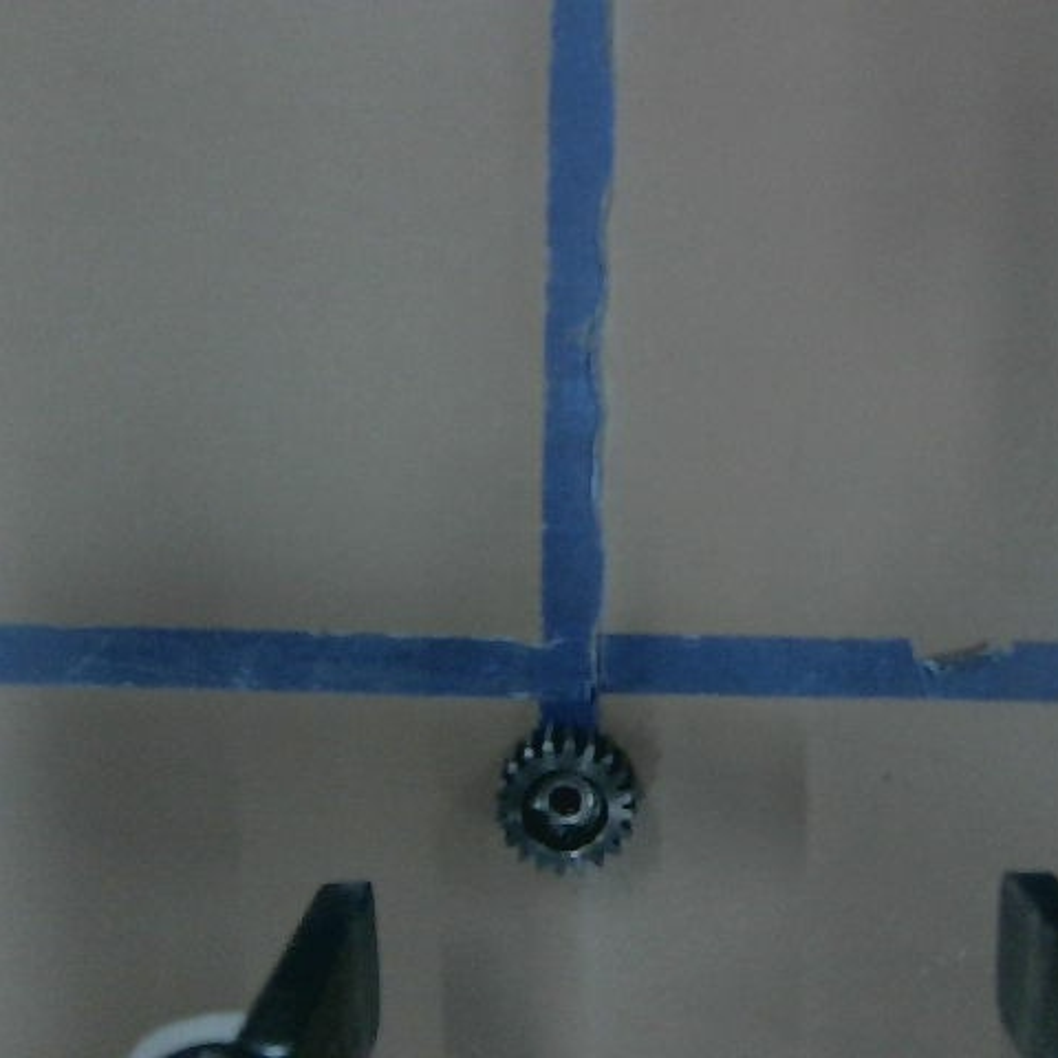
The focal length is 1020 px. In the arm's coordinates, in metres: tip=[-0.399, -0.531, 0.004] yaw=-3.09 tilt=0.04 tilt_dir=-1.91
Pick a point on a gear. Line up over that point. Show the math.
Gear: at (567, 799)
Going straight down, the gripper lands at: (675, 874)
Gap right in the picture ≈ -0.017 m
Gap up in the picture ≈ 0.015 m
Picture right, in the arm's axes = (cos(yaw), sin(yaw)) = (cos(-3.09), sin(-3.09)) = (-0.999, -0.052)
Picture up, in the arm's axes = (-sin(yaw), cos(yaw)) = (0.052, -0.999)
Move = gap right * picture right + gap up * picture up = -0.017 * (-0.999, -0.052) + 0.015 * (0.052, -0.999) = (0.018, -0.014) m
New position = tip + move = (-0.399, -0.531) + (0.018, -0.014) = (-0.381, -0.545) m
Distance to move = sqrt(0.018^2 + (-0.014)^2) = 0.023 m
Already lined up (within 0.02 m)? 0.023 >= 0.02, so no
